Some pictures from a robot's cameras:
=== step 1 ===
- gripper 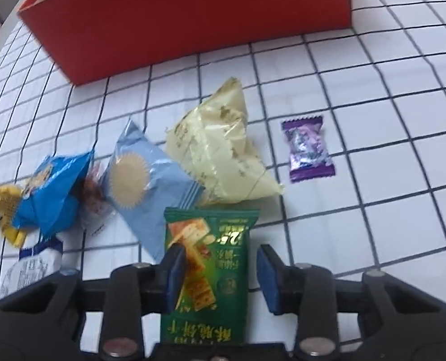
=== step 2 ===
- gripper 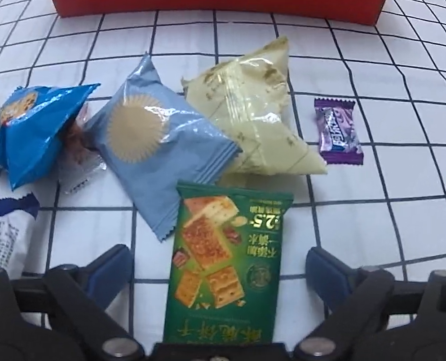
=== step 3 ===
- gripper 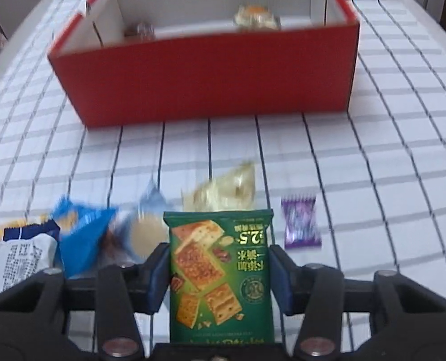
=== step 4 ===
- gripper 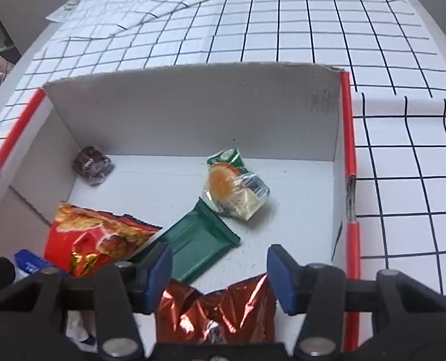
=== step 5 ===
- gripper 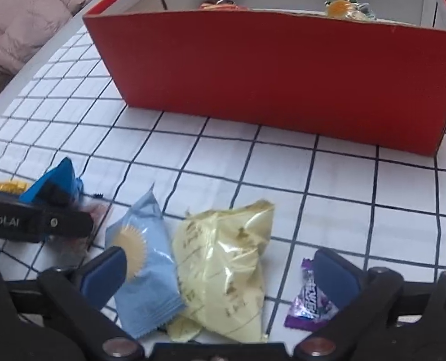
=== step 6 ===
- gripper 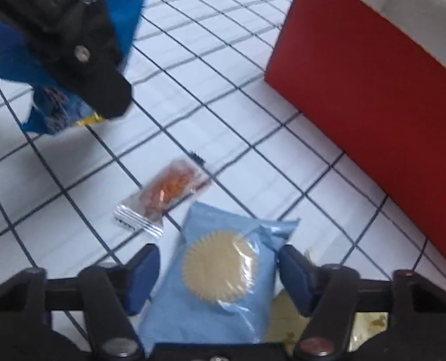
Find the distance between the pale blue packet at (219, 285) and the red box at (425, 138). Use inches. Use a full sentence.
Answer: The real-world distance between the pale blue packet at (219, 285) and the red box at (425, 138) is approximately 6.1 inches.
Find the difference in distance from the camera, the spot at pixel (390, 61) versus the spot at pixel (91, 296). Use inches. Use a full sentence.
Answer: The depth gap between the spot at pixel (91, 296) and the farther spot at pixel (390, 61) is 3.9 inches.
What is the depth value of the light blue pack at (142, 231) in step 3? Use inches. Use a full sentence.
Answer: The depth of the light blue pack at (142, 231) in step 3 is 9.6 inches.
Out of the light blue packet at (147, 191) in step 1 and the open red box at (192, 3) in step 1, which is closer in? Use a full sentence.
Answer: Comparing the light blue packet at (147, 191) in step 1 and the open red box at (192, 3) in step 1, the smaller distance from the camera belongs to the light blue packet.
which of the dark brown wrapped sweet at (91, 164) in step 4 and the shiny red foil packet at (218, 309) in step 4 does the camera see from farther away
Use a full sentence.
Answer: Ranking the dark brown wrapped sweet at (91, 164) in step 4 and the shiny red foil packet at (218, 309) in step 4 by depth, the farther comes out as the dark brown wrapped sweet.
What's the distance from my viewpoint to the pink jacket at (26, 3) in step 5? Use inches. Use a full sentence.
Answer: From the lens, the pink jacket at (26, 3) in step 5 is about 33.9 inches away.
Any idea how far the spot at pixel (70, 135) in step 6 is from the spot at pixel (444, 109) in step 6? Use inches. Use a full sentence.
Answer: distance from the spot at pixel (70, 135) in step 6 to the spot at pixel (444, 109) in step 6 is roughly 9.1 inches
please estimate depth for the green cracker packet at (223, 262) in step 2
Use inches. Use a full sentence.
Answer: The depth at the green cracker packet at (223, 262) in step 2 is 5.0 inches.
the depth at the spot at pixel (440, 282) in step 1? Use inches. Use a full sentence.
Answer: Measured from the camera, the spot at pixel (440, 282) in step 1 is 6.0 inches away.
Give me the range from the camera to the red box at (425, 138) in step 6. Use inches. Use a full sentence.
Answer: In camera coordinates, the red box at (425, 138) in step 6 has a depth of 7.1 inches.
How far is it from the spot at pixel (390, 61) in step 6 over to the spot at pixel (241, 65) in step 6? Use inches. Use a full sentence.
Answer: A straight line from the spot at pixel (390, 61) in step 6 to the spot at pixel (241, 65) in step 6 would be 5.3 inches long.
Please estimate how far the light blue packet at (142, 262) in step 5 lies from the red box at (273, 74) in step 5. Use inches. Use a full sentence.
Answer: The segment joining the light blue packet at (142, 262) in step 5 and the red box at (273, 74) in step 5 has a length of 5.7 inches.
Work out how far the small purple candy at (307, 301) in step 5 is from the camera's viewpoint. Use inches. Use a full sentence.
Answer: From the lens, the small purple candy at (307, 301) in step 5 is about 6.9 inches away.
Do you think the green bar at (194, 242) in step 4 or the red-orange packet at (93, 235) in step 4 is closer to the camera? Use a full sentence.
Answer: Measured from the camera, the closer of the green bar at (194, 242) in step 4 and the red-orange packet at (93, 235) in step 4 is the red-orange packet.
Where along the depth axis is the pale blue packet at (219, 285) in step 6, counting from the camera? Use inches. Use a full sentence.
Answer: The estimated depth of the pale blue packet at (219, 285) in step 6 from the camera is 4.9 inches.
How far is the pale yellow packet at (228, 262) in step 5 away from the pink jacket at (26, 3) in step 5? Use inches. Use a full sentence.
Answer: The segment joining the pale yellow packet at (228, 262) in step 5 and the pink jacket at (26, 3) in step 5 has a length of 45.3 inches.
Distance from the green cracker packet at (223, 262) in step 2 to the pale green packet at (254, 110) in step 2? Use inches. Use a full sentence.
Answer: Between the pale green packet at (254, 110) in step 2 and the green cracker packet at (223, 262) in step 2, the distance is 2.9 inches.
